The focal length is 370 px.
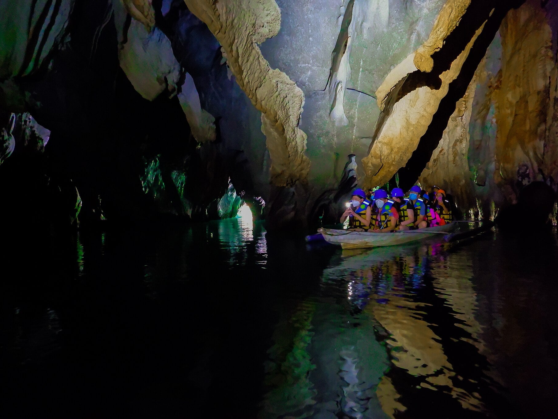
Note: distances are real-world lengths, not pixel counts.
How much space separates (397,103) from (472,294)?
29.2 feet

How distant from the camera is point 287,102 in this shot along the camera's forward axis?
10044 mm

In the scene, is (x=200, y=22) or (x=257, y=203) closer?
(x=200, y=22)

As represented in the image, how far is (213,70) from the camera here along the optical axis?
42.0 feet

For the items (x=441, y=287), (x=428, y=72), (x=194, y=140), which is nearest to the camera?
(x=441, y=287)

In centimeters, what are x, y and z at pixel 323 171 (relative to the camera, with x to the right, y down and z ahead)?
(153, -131, 1246)

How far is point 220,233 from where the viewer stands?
1298 cm

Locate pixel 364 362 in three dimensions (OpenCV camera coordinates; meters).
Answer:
(0.55, 0.99, 2.35)

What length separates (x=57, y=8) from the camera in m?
10.00

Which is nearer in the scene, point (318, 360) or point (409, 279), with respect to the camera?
point (318, 360)

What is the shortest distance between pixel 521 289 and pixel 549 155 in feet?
28.0

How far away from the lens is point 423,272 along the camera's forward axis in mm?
5012

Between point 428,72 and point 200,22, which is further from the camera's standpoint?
point 200,22

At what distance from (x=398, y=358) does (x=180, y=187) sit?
61.0 feet

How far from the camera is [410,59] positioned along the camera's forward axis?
30.1ft

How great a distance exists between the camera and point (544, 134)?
1049cm

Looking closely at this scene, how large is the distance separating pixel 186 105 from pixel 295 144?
440cm

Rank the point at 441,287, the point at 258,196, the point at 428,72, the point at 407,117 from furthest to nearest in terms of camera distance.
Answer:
1. the point at 258,196
2. the point at 407,117
3. the point at 428,72
4. the point at 441,287

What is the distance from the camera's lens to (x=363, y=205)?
8.08 metres

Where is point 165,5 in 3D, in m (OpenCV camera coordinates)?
(-3.40, -6.12, 11.15)

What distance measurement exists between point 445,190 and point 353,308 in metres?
15.1

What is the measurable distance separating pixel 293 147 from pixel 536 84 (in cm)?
717

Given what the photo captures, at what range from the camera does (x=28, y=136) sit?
13278 millimetres
